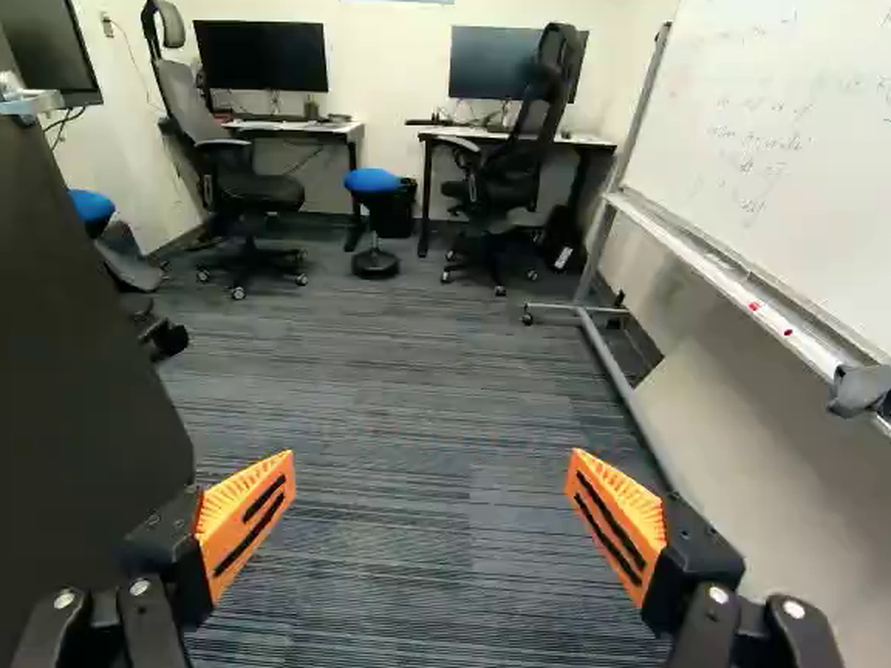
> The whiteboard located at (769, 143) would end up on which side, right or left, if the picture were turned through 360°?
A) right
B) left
A)
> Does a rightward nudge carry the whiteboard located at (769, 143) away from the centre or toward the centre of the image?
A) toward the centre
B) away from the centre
B)
